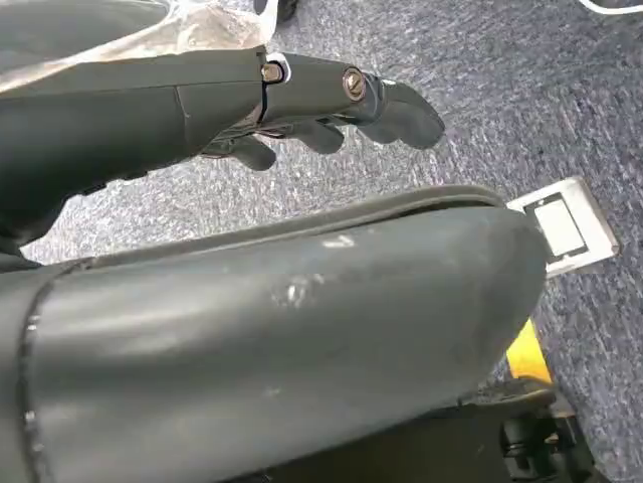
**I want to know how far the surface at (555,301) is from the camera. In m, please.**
~0.594 m

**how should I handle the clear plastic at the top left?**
gently, so it doesn't tear or snag

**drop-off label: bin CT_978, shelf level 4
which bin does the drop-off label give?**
The label gives bin CT_978.

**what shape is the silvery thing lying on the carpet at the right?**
flat, roughly rectangular

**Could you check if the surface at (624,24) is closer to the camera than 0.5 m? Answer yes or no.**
no

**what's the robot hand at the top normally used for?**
It's normally used for grasping and holding things.

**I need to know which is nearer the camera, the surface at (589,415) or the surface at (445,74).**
the surface at (589,415)

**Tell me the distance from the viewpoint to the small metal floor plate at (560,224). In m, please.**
~0.616 m

